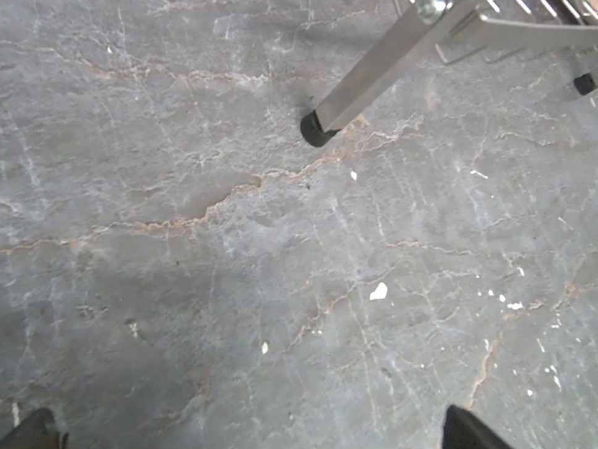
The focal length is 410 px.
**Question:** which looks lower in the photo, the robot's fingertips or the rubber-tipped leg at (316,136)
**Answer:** the robot's fingertips

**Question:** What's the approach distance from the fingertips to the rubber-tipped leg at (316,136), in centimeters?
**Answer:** 12.9 centimeters

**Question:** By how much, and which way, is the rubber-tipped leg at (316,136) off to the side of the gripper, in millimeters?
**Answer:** right 33 millimeters

